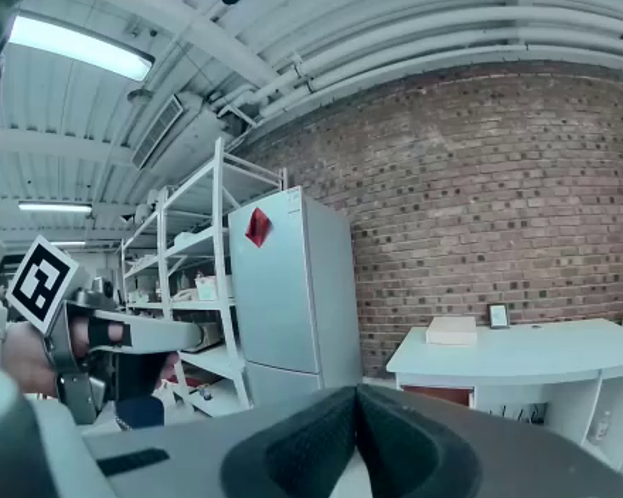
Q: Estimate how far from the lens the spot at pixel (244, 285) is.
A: Around 111 cm.
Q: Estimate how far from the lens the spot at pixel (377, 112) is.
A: Around 140 cm.
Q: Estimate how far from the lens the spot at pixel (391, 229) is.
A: Around 130 cm.
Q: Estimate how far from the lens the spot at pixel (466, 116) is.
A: Around 106 cm.
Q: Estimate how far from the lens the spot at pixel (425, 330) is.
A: Around 105 cm.
